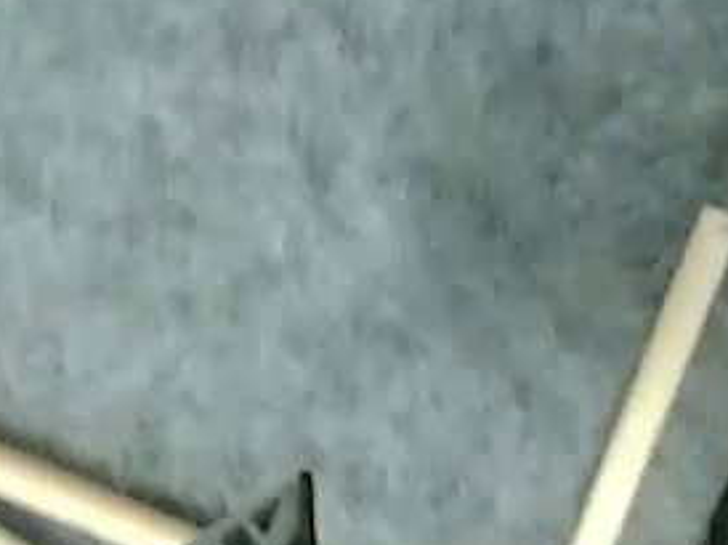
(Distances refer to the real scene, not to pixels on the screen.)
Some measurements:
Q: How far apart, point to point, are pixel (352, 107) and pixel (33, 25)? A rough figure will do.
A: 5 centimeters
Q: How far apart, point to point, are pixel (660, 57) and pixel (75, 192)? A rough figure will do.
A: 8 centimeters
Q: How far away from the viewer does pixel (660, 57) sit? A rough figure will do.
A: 16 centimeters
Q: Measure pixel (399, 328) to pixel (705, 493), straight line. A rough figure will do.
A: 5 centimeters
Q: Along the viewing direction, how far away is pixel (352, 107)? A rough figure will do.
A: 17 centimeters
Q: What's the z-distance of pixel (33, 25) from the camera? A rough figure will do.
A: 17 centimeters
